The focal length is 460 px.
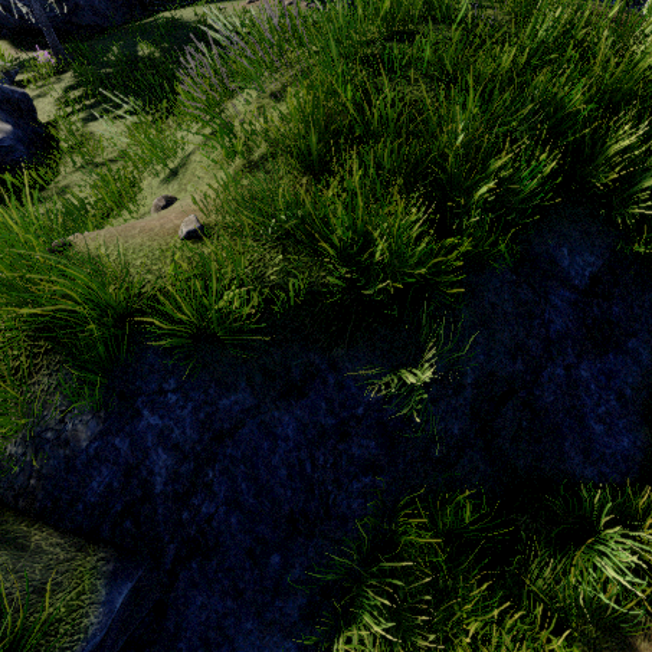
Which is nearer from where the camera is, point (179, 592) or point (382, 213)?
point (382, 213)

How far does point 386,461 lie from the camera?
442 cm

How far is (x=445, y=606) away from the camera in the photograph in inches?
162

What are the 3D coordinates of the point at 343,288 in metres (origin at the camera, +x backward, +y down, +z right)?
(-4.26, -0.36, 0.18)

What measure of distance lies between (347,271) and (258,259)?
2.72 feet

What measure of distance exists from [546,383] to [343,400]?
81.8 inches

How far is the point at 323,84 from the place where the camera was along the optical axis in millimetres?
4763

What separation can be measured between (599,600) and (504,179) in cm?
379

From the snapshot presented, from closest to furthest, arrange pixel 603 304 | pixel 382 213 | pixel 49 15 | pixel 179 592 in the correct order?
1. pixel 382 213
2. pixel 179 592
3. pixel 603 304
4. pixel 49 15

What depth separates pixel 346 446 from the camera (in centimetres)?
433

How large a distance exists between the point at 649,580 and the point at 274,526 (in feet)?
10.6

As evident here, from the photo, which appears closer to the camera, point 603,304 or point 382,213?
point 382,213

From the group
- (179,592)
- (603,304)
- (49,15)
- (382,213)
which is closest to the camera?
(382,213)

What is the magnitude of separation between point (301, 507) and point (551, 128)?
4.91 meters

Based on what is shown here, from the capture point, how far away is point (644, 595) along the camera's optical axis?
385 cm

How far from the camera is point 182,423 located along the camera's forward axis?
4.00m

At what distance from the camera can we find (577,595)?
408cm

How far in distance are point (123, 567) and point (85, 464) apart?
854 mm

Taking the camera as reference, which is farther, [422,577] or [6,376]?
[422,577]

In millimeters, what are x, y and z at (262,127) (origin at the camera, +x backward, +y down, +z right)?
(-4969, -2206, -684)

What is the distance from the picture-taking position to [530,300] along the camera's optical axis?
4553 mm

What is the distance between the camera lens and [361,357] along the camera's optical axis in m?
4.25

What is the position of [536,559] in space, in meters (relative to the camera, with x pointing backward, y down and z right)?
(-4.18, 2.06, 1.89)
